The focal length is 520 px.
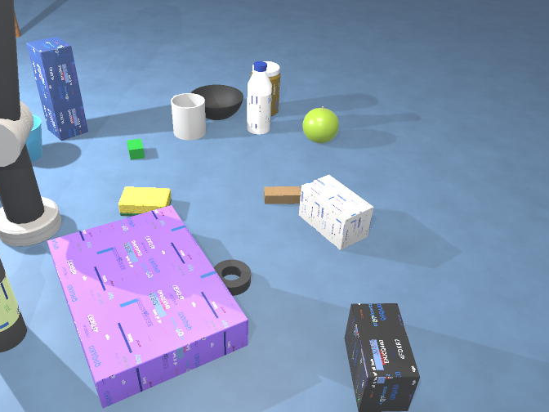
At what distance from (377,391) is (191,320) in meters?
0.260

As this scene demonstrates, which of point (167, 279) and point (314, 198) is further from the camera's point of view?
point (314, 198)

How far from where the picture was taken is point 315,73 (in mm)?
1536

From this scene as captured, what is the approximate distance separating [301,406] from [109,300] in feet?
0.993

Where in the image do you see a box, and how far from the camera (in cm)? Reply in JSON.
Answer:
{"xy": [380, 358], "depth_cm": 64.5}

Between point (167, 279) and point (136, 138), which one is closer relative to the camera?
point (167, 279)

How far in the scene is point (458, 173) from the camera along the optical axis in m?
1.133

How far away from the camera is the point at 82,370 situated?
0.701 metres

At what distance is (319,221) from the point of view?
941 millimetres

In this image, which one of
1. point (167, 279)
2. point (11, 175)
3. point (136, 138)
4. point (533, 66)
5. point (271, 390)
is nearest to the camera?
point (271, 390)

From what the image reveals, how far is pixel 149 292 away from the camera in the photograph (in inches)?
29.23

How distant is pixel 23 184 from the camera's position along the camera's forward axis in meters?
0.844

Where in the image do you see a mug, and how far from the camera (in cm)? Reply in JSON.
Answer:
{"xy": [189, 118], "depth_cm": 116.1}

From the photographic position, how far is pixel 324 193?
0.930 meters

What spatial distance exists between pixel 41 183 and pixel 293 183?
509mm

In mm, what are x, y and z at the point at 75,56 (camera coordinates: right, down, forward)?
(-597, -447, 1552)

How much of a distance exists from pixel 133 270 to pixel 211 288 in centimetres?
12.4

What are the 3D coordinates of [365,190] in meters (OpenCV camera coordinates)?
(0.189, -0.031, 1.066)

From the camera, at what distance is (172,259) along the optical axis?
0.798m
